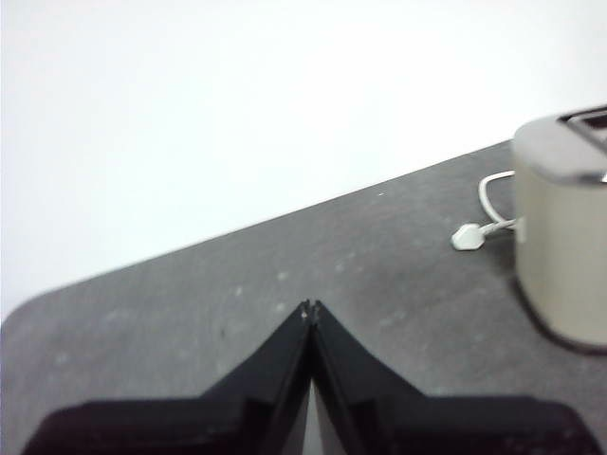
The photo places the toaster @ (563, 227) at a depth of 0.328 m.
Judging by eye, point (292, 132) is 0.722 m from the camera.
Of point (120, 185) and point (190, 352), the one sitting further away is point (120, 185).
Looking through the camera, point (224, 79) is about 0.661 m away.
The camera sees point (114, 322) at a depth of 0.607 m.
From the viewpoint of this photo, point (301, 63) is 0.681 m away.
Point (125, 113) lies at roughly 0.645 m from the camera.
